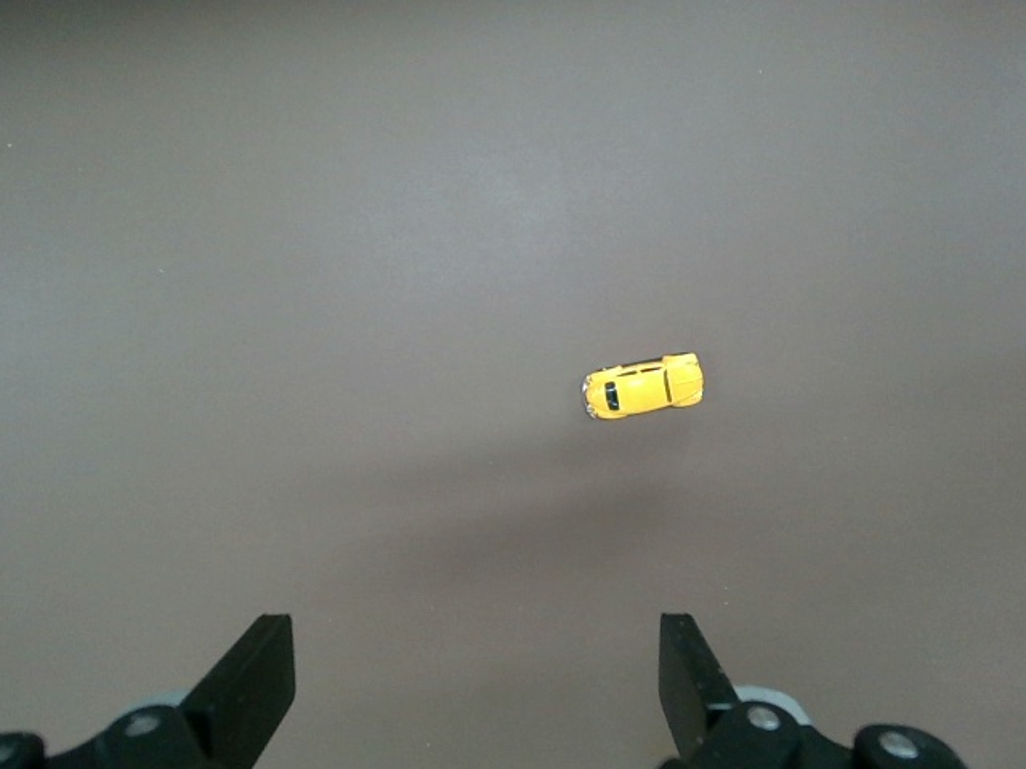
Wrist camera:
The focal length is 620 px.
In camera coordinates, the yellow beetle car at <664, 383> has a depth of 548 mm.
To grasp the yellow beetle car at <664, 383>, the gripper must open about 43 mm.
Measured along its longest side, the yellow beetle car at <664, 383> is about 108 mm.
